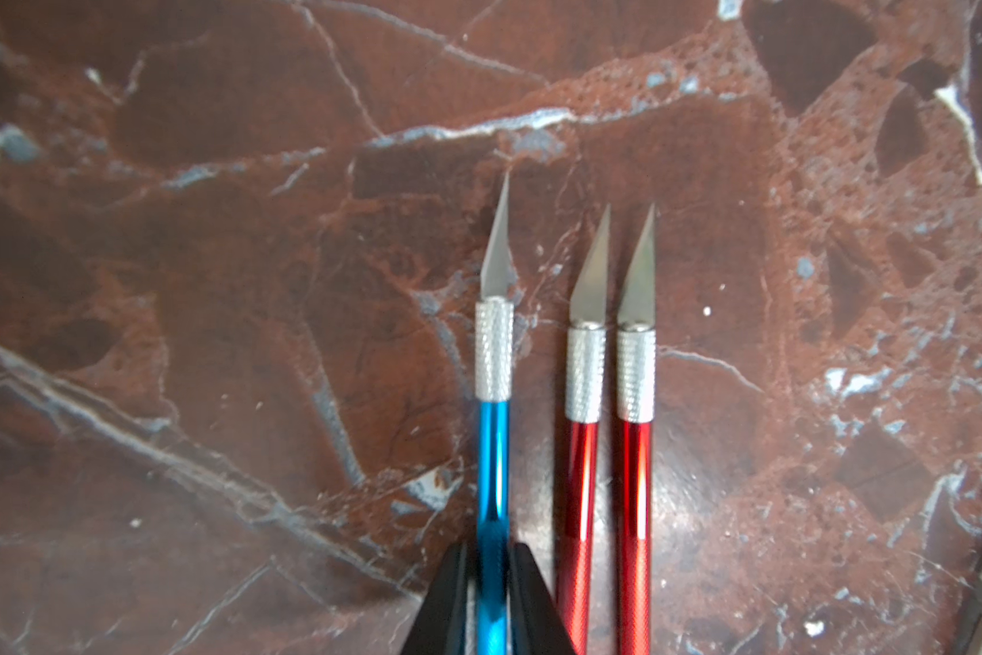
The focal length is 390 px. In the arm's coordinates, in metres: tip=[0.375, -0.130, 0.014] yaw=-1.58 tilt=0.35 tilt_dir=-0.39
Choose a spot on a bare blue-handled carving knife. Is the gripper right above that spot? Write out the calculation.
Bare blue-handled carving knife: at (493, 467)
Going straight down, the gripper lands at: (487, 562)
Offset right in the image ≈ 0.001 m
Offset up in the image ≈ 0.024 m
Image right, in the arm's axes = (cos(yaw), sin(yaw)) = (cos(-1.58), sin(-1.58)) = (-0.009, -1.000)
Image up, in the arm's axes = (-sin(yaw), cos(yaw)) = (1.000, -0.009)
Move = offset right × image right + offset up × image up = 0.001 × (-0.009, -1.000) + 0.024 × (1.000, -0.009) = (0.024, -0.001) m
New position = tip + move = (0.375, -0.130) + (0.024, -0.001) = (0.399, -0.131) m
Distance to move = √(0.024² + (-0.001)²) = 0.024 m
Lined up (within 0.02 m)? 0.024 ≥ 0.02, so no
